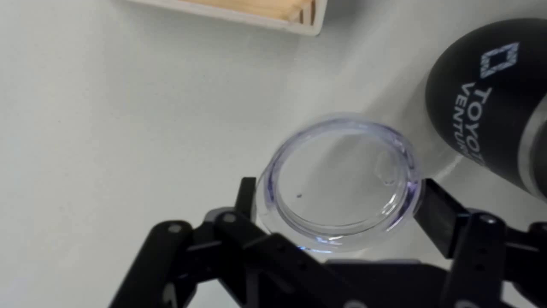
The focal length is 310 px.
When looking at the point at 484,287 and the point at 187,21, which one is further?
the point at 187,21

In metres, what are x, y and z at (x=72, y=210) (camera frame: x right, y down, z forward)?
(-0.170, 0.046, 0.262)

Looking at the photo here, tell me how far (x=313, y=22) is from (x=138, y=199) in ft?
0.650

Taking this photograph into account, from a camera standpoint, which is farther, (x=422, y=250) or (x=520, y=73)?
(x=422, y=250)

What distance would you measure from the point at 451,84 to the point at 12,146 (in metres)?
0.308

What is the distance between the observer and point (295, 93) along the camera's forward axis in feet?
0.755

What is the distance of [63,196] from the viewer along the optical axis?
256 millimetres

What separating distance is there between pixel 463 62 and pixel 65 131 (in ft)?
0.891

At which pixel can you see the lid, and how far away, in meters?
(337, 184), 0.266 meters

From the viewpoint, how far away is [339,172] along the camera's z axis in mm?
261

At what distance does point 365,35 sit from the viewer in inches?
8.47

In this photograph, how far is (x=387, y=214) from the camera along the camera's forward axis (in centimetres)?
17.6

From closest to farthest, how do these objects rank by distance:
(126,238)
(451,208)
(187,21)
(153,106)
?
(451,208)
(187,21)
(153,106)
(126,238)

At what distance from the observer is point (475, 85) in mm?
167

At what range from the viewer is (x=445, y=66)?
0.647 feet

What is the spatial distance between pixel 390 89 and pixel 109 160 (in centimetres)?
22.1

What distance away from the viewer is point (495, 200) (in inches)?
11.18

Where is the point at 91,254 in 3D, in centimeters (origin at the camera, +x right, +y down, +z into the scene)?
(-16.6, 9.0, 28.3)
